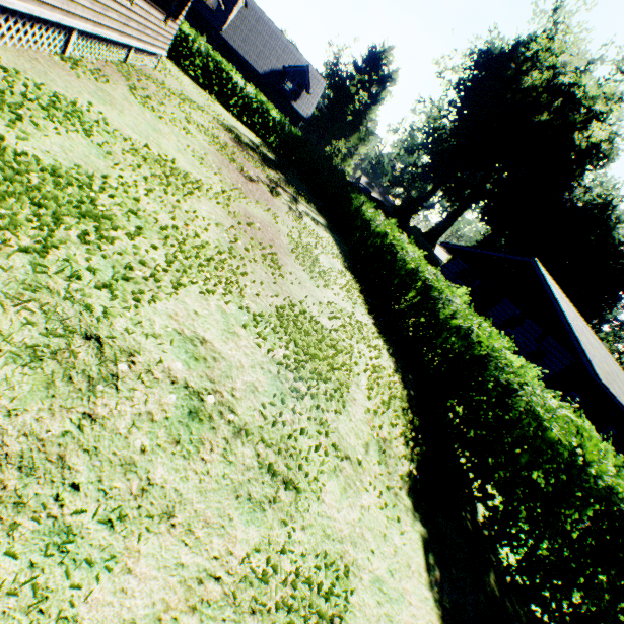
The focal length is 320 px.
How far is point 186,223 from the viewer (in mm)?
6052

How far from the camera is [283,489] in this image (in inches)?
162

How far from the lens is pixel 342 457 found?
5.10 m

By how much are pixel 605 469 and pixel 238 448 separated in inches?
256

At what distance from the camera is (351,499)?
4.83 metres

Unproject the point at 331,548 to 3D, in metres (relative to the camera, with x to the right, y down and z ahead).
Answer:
(0.25, 3.13, 4.26)

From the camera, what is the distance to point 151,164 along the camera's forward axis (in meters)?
7.16

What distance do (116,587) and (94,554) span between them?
0.32m

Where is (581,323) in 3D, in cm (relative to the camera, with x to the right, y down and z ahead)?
(1480, 63, 1807)

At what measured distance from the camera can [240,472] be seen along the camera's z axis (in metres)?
3.82

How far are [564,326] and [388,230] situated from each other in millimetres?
8796

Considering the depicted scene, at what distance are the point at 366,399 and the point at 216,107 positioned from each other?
73.3 feet

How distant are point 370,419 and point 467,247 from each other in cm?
1766

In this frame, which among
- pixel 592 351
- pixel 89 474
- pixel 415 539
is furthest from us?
pixel 592 351

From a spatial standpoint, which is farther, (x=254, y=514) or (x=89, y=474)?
(x=254, y=514)

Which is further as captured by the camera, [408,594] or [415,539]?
[415,539]

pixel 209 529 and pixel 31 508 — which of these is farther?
pixel 209 529

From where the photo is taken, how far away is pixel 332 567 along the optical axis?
4132 millimetres

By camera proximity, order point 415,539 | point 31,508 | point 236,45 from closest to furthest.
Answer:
point 31,508 → point 415,539 → point 236,45

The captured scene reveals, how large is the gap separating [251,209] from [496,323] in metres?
13.8

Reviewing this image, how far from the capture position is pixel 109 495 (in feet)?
9.66

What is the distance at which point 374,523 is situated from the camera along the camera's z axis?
499 centimetres

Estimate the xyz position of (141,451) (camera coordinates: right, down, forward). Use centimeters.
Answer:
(-173, 141, 323)
